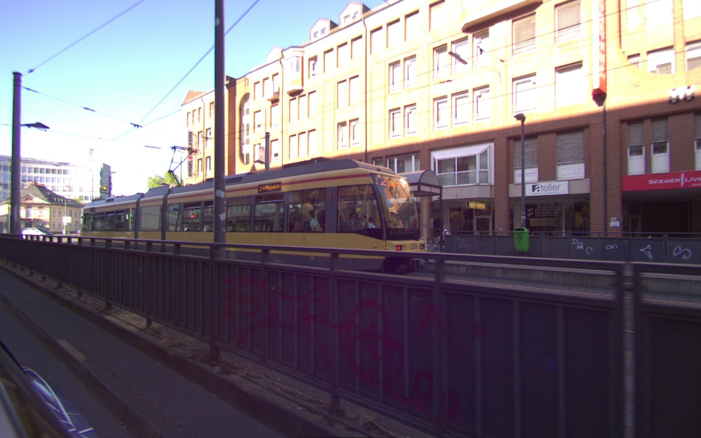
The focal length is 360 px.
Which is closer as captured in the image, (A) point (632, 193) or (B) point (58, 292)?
(B) point (58, 292)

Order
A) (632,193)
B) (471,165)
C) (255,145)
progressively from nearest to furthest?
1. (632,193)
2. (471,165)
3. (255,145)

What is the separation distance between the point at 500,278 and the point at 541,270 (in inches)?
40.1

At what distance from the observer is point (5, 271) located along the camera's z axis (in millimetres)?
10400

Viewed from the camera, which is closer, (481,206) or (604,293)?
(604,293)

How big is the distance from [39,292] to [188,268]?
5747mm

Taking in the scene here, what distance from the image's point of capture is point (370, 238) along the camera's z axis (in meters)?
9.48

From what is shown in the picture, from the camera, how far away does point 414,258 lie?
35.6ft

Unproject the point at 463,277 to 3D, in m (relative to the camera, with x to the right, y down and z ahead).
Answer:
(3.37, 1.64, 10.34)

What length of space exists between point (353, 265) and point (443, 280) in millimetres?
2433

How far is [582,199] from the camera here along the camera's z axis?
21080 mm

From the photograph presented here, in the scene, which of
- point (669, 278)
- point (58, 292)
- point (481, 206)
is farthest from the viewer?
point (481, 206)

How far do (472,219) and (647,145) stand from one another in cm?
1146

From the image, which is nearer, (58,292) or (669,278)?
(58,292)

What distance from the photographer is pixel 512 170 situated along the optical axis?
813 inches

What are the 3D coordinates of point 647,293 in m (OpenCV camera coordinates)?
(6.45, 1.56, 7.77)

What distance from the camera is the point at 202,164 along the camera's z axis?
44100 millimetres

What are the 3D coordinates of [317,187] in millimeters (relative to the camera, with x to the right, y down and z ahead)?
(-787, -844, 10411)

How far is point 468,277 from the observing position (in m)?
10.3

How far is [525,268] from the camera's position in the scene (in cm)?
946

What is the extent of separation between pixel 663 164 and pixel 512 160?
6.52 meters

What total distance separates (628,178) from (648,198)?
5971mm

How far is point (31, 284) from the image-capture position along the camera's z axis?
7.70m
